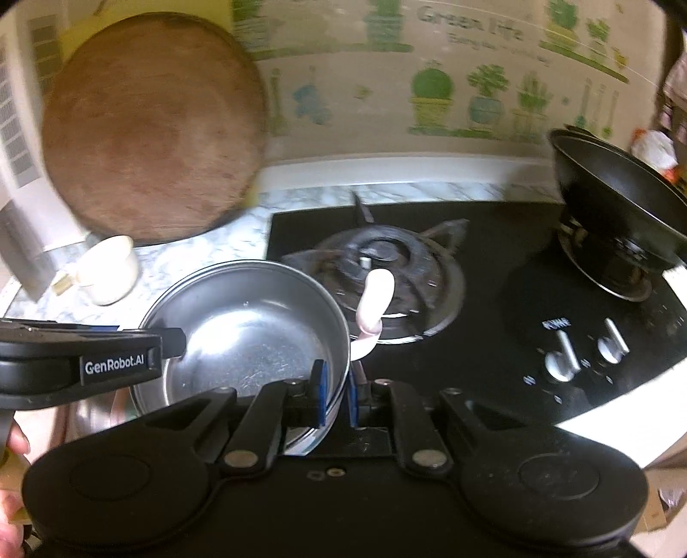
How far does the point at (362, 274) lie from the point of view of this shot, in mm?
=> The camera is 345 mm from the point at (362, 274).
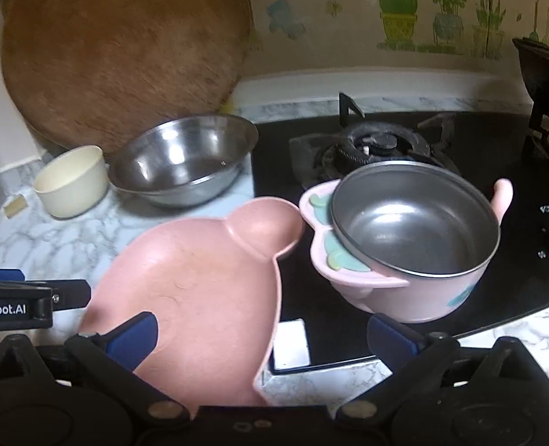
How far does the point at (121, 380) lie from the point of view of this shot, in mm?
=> The camera is 62 mm from the point at (121, 380).
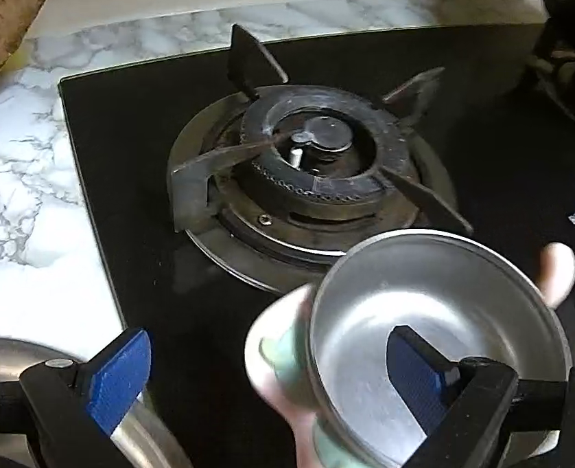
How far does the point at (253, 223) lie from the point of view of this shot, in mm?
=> The camera is 312 mm from the point at (253, 223).
